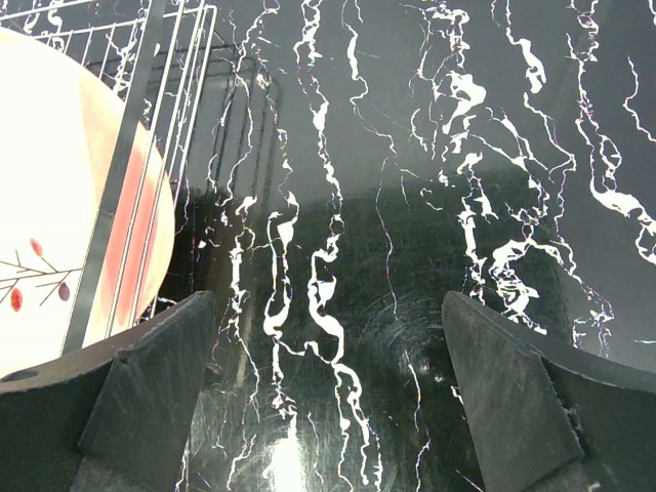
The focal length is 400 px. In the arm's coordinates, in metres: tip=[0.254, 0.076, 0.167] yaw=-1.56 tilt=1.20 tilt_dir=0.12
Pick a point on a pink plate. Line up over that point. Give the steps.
Pink plate: at (51, 205)
Where the gripper would land: (392, 341)
Gap right in the image ≈ -0.204 m
Gap up in the image ≈ 0.085 m
Image right, in the arm's axes = (cos(yaw), sin(yaw)) = (cos(-1.56), sin(-1.56)) = (0.011, -1.000)
Image up, in the arm's axes = (-sin(yaw), cos(yaw)) = (1.000, 0.011)
Move = gap right × image right + gap up × image up = -0.204 × (0.011, -1.000) + 0.085 × (1.000, 0.011) = (0.083, 0.205) m
Target = tip + move = (0.254, 0.076) + (0.083, 0.205) = (0.337, 0.281) m
Distance to move = √(0.083² + 0.205²) = 0.221 m
Lined up before the move (within 0.02 m)? 0.221 ≥ 0.02, so no
